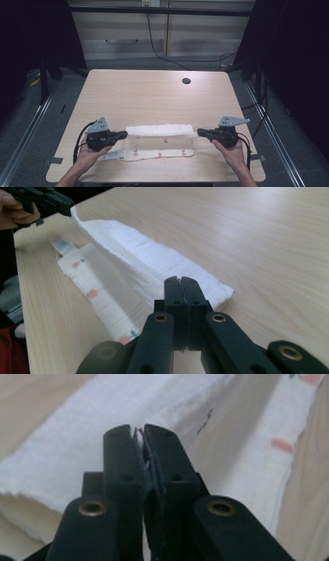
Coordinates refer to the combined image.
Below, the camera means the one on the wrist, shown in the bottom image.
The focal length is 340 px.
[request] Let me know the depth of the cloth located at (149, 377).
[reply] Approx. 9.9 inches.
[request] Depth estimate for the spot at pixel (273, 452), please.
[reply] Approx. 9.6 inches.
[request] how much behind the spot at pixel (239, 476) is the spot at pixel (323, 439)
[reply] Approx. 1.5 inches.
[request] From where this photo was taken, how far away is the spot at pixel (287, 462)?
[reply] Approx. 9.5 inches.
[request] Find the distance between the spot at pixel (270, 445) and the camera.
[reply] Approx. 9.7 inches.
